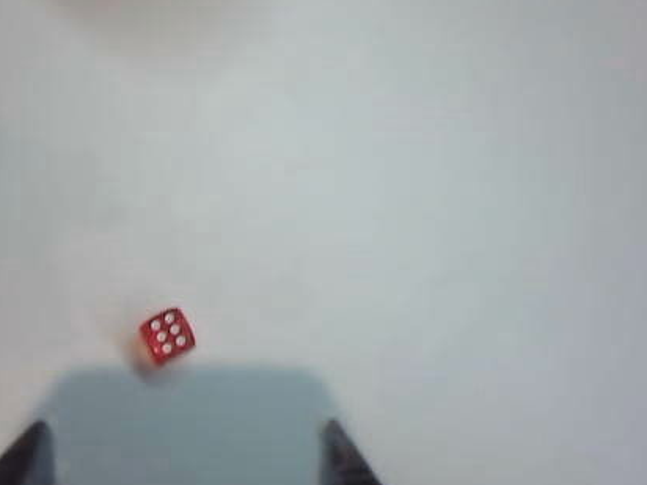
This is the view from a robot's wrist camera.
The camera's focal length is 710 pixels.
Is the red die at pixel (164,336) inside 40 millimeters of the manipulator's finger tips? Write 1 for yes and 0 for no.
0
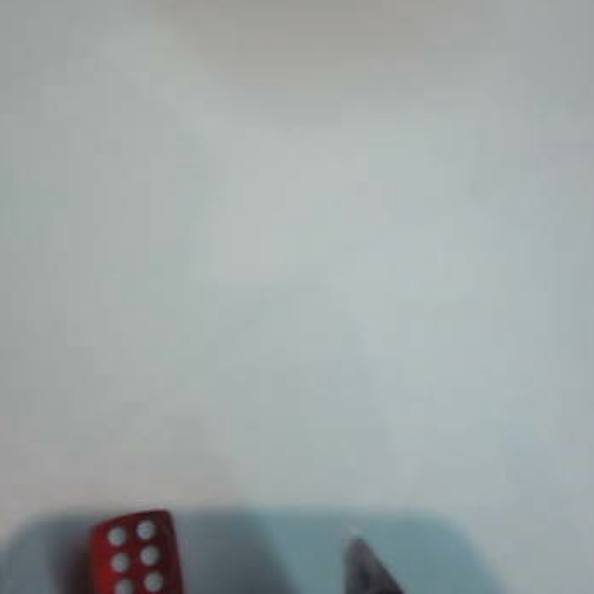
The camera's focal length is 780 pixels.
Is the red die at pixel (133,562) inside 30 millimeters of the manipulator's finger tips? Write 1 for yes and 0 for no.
1
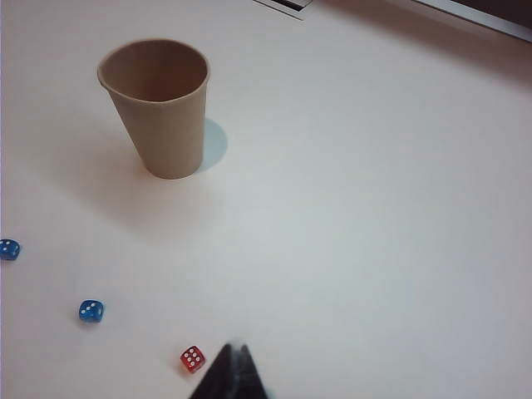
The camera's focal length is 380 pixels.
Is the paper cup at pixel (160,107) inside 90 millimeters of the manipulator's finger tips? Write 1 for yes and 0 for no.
0
